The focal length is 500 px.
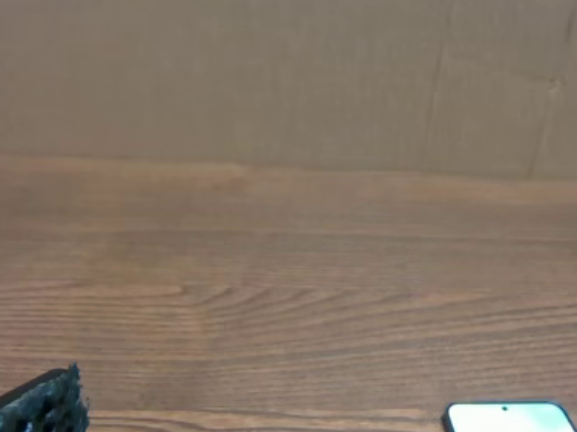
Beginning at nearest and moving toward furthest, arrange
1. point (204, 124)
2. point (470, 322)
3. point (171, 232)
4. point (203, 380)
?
point (203, 380) < point (470, 322) < point (171, 232) < point (204, 124)

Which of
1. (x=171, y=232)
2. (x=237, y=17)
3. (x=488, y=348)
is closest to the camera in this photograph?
(x=488, y=348)

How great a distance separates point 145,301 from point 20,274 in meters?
0.109

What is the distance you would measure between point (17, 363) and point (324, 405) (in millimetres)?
198

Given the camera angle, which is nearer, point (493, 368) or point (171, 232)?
point (493, 368)

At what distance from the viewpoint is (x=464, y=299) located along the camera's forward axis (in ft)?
1.311

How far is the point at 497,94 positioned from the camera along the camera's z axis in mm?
584

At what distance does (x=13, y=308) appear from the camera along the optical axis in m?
0.376

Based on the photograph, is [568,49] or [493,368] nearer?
[493,368]

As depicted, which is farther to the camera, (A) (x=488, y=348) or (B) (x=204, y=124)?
(B) (x=204, y=124)

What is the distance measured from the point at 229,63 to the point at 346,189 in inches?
7.68

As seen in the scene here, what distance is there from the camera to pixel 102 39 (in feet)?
1.856

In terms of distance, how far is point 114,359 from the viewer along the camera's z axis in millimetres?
334

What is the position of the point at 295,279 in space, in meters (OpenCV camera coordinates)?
(0.006, 0.053, 0.418)

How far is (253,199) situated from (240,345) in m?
0.223

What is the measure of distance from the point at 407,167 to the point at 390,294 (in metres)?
0.267

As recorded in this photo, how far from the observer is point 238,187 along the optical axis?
56.9 centimetres

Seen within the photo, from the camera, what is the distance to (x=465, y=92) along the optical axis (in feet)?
1.915

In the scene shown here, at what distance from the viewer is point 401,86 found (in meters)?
0.582

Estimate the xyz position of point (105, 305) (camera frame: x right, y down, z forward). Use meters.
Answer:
(-0.136, 0.067, 0.382)

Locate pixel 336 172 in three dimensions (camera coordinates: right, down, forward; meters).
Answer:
(0.061, -0.054, 0.615)

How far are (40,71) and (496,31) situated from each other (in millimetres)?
519

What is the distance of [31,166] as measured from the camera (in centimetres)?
59.9
